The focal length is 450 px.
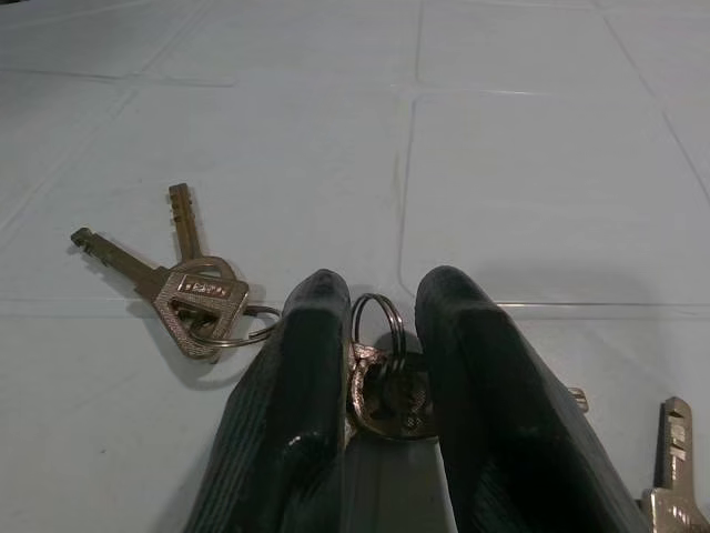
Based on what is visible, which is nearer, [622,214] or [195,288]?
[195,288]

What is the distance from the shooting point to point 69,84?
0.590 ft

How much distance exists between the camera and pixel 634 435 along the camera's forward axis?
0.323 feet

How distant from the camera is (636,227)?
0.455 ft

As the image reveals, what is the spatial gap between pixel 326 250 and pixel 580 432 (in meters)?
0.081

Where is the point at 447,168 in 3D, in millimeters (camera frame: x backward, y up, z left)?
(-151, 33, -32)

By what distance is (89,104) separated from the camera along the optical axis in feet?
0.563

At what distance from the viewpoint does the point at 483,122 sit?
0.167 meters

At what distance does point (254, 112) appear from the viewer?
16.9 centimetres

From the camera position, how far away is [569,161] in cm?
15.7

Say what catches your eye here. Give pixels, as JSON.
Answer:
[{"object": "key ring", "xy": [377, 323]}]

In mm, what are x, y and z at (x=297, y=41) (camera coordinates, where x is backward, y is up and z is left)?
(-200, 100, 25)

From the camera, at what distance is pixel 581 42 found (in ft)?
0.701

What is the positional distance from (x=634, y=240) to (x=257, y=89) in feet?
0.473

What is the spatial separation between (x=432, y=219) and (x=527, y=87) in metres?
0.090

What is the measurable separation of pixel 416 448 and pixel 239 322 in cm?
5.0

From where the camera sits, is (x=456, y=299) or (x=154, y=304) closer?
(x=456, y=299)
